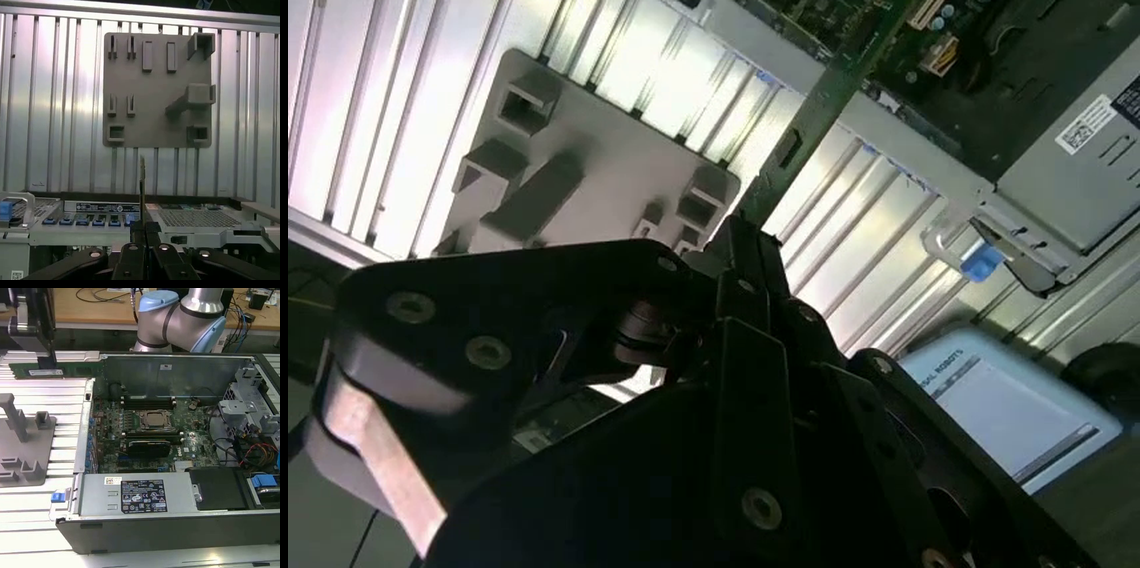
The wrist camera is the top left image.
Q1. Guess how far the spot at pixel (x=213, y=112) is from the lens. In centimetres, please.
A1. The camera is 46.1 centimetres from the spot at pixel (x=213, y=112).

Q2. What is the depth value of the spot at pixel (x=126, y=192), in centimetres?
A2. Estimated at 43.5 centimetres.

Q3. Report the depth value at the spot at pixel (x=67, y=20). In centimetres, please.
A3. Somewhere near 43.9 centimetres.

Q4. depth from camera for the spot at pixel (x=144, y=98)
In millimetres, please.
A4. Looks like 440 millimetres.

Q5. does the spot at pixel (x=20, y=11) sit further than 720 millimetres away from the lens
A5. No

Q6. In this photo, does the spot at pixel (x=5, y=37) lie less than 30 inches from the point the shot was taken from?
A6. Yes

